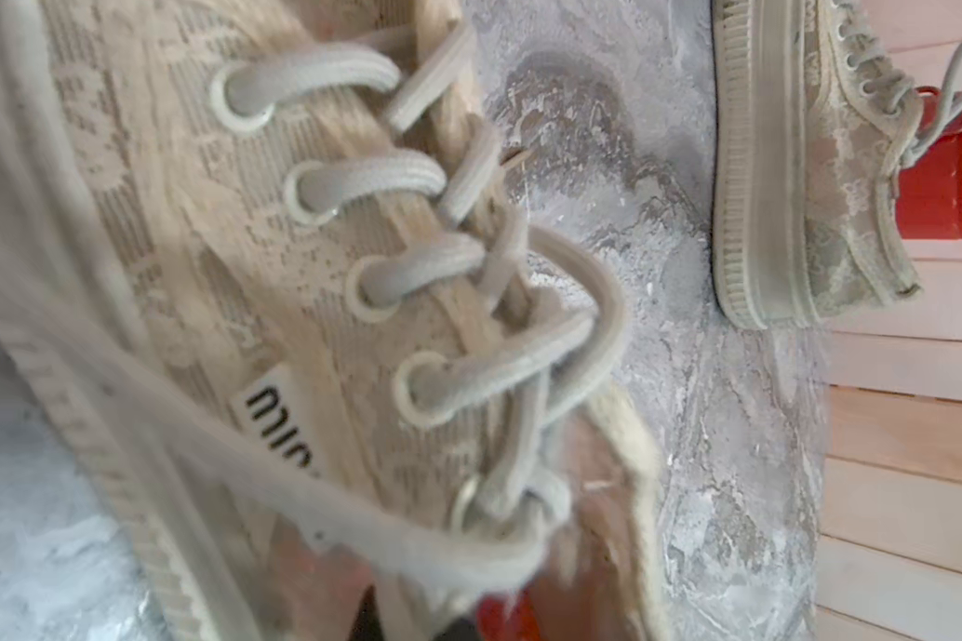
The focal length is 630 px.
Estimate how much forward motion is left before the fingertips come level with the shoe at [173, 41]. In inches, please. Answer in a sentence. The forward offset of the shoe at [173, 41] from the gripper's fingertips along the gripper's pointing direction is 1.4in.
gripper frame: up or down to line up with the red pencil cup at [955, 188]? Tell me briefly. It's down in the gripper's frame.
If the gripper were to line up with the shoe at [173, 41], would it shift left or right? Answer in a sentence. For alignment with the shoe at [173, 41], the direction of travel is left.
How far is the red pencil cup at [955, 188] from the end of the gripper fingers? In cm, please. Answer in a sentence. From the fingertips, the distance to the red pencil cup at [955, 188] comes to 44.0cm.
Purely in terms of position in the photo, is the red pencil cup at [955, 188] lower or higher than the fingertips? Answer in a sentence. The red pencil cup at [955, 188] is higher in the photo.
